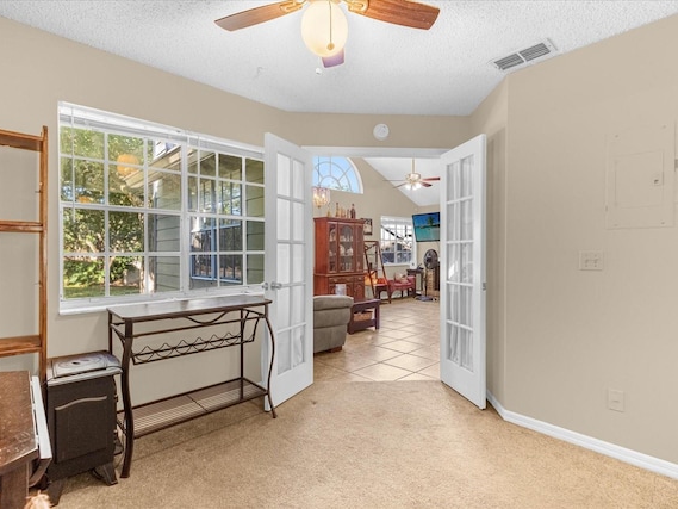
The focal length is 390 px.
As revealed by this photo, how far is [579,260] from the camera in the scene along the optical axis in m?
2.38

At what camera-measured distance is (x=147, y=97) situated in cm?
275

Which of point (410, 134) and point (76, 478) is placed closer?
point (76, 478)

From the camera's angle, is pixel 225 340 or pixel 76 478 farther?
pixel 225 340

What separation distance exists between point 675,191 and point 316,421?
261 centimetres

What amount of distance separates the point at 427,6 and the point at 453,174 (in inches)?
77.6

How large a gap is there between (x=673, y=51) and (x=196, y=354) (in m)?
3.56

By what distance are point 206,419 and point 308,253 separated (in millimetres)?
1492

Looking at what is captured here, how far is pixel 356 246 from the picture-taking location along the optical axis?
7.34 m

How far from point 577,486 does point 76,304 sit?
3.13 metres

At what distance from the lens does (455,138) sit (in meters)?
3.56

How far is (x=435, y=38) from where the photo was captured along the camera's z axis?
2276mm

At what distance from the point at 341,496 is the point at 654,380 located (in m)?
1.84

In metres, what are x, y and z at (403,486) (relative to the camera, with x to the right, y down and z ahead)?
(0.34, 1.21, 2.00)

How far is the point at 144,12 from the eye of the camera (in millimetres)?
2109

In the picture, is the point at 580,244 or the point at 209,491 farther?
the point at 580,244

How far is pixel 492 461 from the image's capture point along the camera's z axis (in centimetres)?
221

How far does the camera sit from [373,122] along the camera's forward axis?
11.6 ft

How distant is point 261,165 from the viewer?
11.7ft

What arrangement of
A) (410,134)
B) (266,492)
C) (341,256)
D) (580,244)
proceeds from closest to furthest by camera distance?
(266,492) < (580,244) < (410,134) < (341,256)

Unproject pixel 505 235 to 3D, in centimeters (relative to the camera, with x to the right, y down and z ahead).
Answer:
(120, -14, 274)

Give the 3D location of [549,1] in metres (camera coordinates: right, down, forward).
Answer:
(1.06, -1.27, 1.90)

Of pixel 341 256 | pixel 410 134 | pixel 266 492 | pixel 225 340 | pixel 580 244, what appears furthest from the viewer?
pixel 341 256
